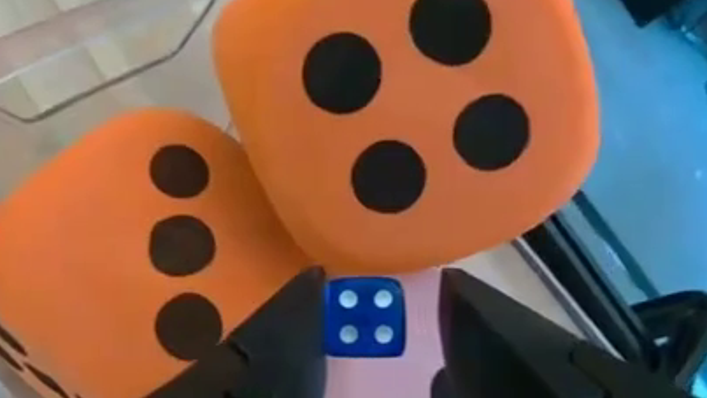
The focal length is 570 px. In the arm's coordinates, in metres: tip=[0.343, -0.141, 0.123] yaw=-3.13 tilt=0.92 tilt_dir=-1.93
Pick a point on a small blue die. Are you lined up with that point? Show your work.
Small blue die: pixel (364, 318)
Where the gripper would land, going straight down: (391, 292)
Gap right in the picture ≈ -0.007 m
Gap up in the picture ≈ -0.006 m
Picture right, in the arm's axes = (cos(yaw), sin(yaw)) = (cos(-3.13), sin(-3.13)) = (-1.000, -0.012)
Picture up, in the arm's axes = (-sin(yaw), cos(yaw)) = (0.012, -1.000)
Move = gap right * picture right + gap up * picture up = -0.007 * (-1.000, -0.012) + (-0.006) * (0.012, -1.000) = (0.007, 0.006) m
New position = tip + move = (0.343, -0.141) + (0.007, 0.006) = (0.350, -0.135) m
Distance to move = sqrt(0.007^2 + 0.006^2) = 0.009 m
Lined up (within 0.02 m)? 0.009 < 0.02, so yes
